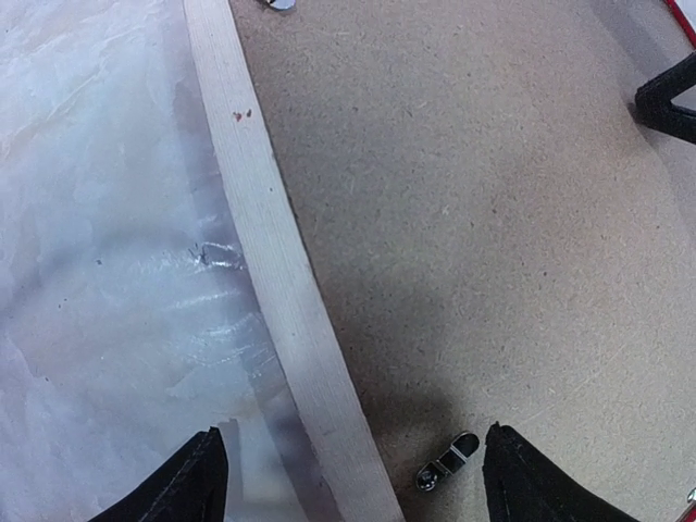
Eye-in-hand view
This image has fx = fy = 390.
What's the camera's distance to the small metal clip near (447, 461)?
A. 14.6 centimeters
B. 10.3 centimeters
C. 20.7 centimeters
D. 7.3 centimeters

B

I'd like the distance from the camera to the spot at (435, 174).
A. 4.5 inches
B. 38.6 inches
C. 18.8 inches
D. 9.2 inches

A

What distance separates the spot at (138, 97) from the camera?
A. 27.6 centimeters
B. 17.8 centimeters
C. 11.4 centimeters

C

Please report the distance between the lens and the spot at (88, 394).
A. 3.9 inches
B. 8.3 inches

A

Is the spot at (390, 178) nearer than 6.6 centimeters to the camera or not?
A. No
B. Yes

A

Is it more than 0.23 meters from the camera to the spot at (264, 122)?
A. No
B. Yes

A

